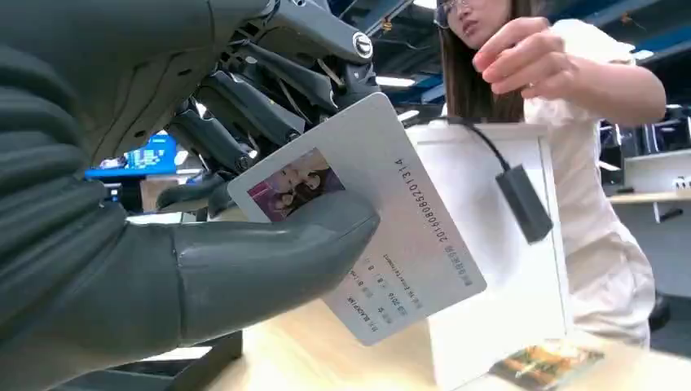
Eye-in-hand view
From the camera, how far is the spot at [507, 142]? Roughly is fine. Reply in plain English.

About 376mm from the camera.

